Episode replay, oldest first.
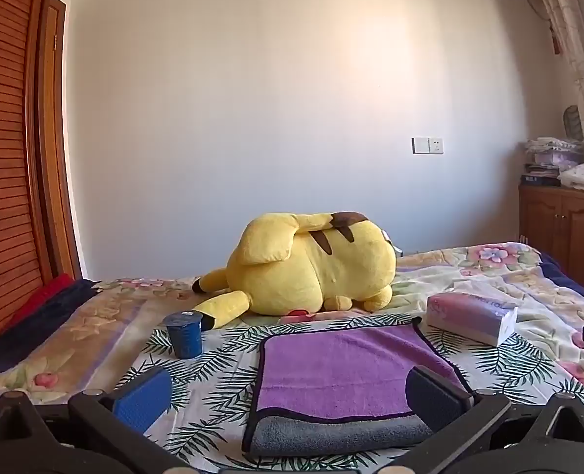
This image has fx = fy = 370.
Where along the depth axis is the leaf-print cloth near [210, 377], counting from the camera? 0.50 m
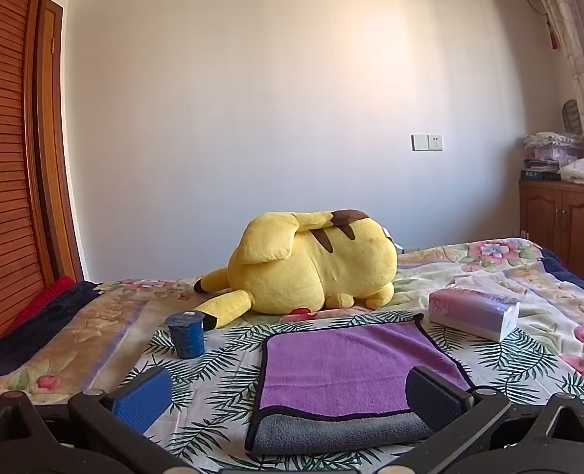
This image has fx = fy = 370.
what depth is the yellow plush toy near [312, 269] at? 0.78 m
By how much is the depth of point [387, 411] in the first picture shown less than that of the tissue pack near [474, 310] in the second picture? 0.16 m
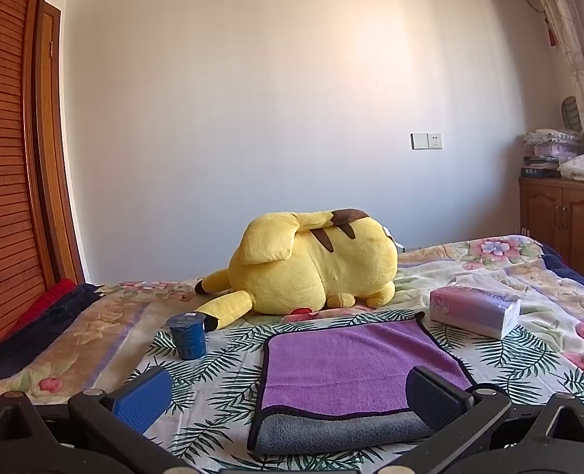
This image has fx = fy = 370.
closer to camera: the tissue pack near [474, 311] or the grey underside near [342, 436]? The grey underside
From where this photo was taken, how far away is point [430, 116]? 1.72 m
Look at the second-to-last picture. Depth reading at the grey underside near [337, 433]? 0.33 m
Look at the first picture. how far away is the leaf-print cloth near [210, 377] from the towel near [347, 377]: 0.20 m
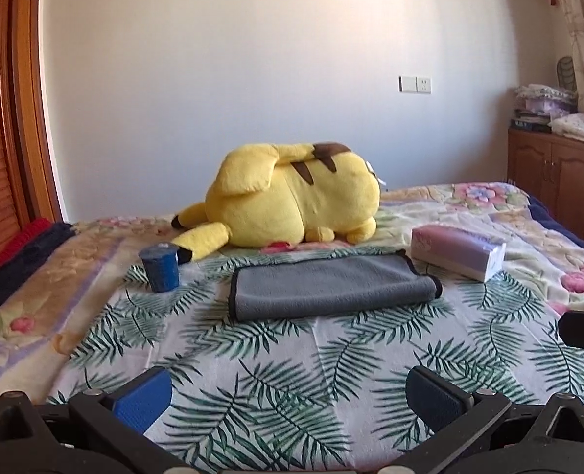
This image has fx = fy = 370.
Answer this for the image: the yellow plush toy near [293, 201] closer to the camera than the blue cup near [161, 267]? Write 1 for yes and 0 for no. 0
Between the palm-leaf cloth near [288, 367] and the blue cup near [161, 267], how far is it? 0.28 m
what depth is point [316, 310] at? 0.46 m
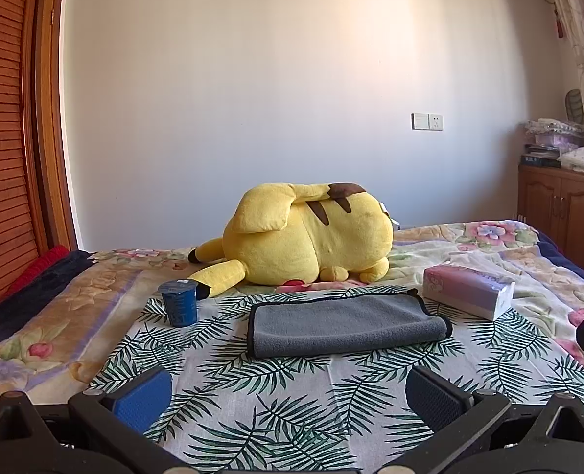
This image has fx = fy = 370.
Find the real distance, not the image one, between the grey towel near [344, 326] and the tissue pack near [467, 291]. 0.22 m
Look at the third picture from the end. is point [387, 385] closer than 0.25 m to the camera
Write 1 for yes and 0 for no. 0
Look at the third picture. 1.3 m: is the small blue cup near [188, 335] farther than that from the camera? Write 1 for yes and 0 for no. 0
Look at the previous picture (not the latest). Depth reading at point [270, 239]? 0.75 m
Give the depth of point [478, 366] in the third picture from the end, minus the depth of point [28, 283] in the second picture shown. -0.29 m
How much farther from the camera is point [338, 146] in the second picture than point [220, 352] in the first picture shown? 1.17 m
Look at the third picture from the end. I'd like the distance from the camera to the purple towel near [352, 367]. 0.49 m
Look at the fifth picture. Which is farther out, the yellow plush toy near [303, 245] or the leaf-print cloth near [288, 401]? The yellow plush toy
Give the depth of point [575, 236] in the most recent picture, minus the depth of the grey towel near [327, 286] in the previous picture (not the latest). 0.79 m
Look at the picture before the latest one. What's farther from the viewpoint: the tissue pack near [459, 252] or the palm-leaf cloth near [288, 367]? The tissue pack
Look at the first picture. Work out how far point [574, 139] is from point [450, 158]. 0.85 m
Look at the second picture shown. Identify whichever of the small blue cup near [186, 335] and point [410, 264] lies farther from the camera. Point [410, 264]
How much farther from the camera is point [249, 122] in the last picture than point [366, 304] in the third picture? 0.90 m
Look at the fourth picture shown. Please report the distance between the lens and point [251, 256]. 0.68 m
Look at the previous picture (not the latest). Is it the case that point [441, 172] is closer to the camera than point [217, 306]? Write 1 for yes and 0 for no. 0
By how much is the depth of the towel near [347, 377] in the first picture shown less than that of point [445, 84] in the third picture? 1.22 m
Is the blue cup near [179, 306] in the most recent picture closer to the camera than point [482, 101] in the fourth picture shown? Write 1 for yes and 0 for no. 1
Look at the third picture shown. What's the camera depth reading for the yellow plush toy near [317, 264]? 0.79 m
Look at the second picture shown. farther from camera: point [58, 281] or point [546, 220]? Point [546, 220]
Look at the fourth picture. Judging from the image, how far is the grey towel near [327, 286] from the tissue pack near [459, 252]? 0.23 m
